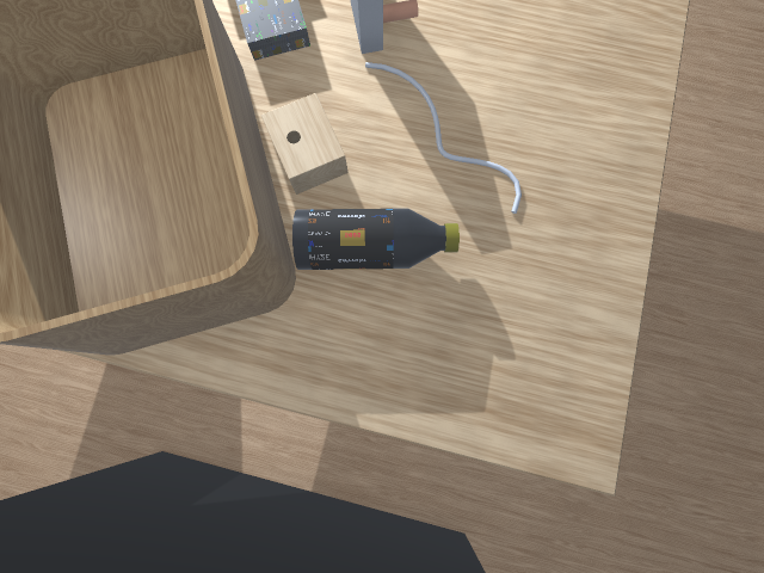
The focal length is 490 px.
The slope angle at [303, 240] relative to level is 18°.
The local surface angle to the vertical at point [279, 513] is 0°.
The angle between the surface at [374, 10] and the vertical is 0°.
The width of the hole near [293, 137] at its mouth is 1.5 cm.
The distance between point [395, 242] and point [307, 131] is 15.8 cm.
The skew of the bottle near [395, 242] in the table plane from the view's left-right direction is 1°.
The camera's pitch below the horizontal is 79°.
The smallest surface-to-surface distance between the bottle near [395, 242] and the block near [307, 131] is 3.2 cm.
